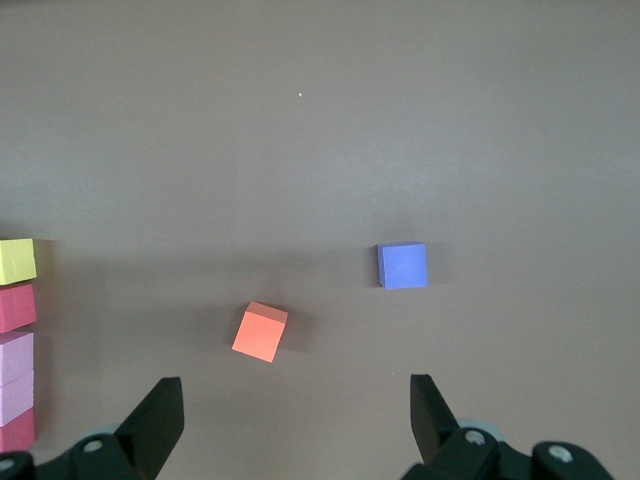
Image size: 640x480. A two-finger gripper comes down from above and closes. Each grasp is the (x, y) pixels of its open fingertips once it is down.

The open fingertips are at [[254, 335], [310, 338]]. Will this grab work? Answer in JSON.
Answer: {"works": false, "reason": "finger_hits_object"}

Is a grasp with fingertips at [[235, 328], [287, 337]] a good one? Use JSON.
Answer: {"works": true}

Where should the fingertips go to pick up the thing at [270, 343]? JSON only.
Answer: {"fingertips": [[236, 321], [287, 338]]}

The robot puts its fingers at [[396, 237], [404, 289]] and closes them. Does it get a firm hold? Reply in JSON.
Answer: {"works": true}

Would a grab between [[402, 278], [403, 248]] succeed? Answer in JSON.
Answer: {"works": false, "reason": "too_narrow"}

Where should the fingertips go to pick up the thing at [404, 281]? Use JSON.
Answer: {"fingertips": [[374, 264], [427, 262]]}

